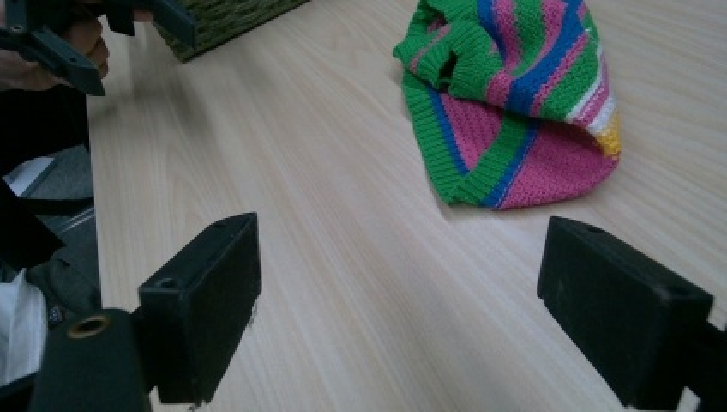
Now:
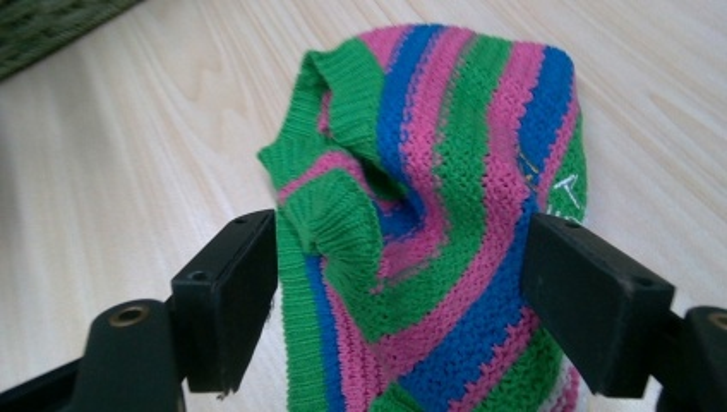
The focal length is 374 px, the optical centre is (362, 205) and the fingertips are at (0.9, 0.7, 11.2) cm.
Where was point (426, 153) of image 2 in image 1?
[508, 6]
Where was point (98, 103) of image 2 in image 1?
[264, 61]
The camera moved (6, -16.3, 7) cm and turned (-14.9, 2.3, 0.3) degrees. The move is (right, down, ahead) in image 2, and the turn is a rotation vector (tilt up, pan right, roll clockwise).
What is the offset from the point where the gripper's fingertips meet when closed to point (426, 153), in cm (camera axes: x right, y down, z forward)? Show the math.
In image 1: (508, 6)
Lens distortion: small
With the camera's turn undone = (508, 6) rotated by (14.9, -2.3, -0.3) degrees = (517, -139)
Disparity in y = -139 - 153 = -292 px
Pixels from centre = -139 - 205 = -344 px
Depth = (focal length * move down - pixels from centre * move ahead) / disparity = (374 * (-16.3) - (-344) * 7) / (-292) = (-6096.2 - (-2408)) / (-292) = -3688.2 / (-292) = 12.6 cm
Right of the camera = (x - centre x) * depth / focal length = (426 - 362) * 12.6 / 374 = 2.2 cm
Down from the camera = (y - centre y) * depth / focal length = (153 - 205) * 12.6 / 374 = -1.8 cm
From the fingertips = (right, down, depth) - fingertips = (2.2, -1.8, 12.6) - (0.9, 0.7, 11.2) = (1.3, -2.5, 1.4) cm
Is that point where the fingertips would close? no
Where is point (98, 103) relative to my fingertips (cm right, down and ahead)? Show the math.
In image 1: (264, 61)
Lens distortion: small
With the camera's turn undone = (264, 61) rotated by (14.9, -2.3, -0.3) degrees = (230, -69)
Disparity in y = -69 - 103 = -172 px
Pixels from centre = -69 - 205 = -274 px
Depth = (focal length * move down - pixels from centre * move ahead) / disparity = (374 * (-16.3) - (-274) * 7) / (-172) = (-6096.2 - (-1918)) / (-172) = -4178.2 / (-172) = 24.3 cm
Right of the camera ≈ -17.4 cm
Down from the camera ≈ -6.7 cm
From the fingertips = (right, down, depth) - fingertips = (-17.4, -6.7, 24.3) - (0.9, 0.7, 11.2) = (-18.3, -7.4, 13.1) cm
Is that point where the fingertips would close? no
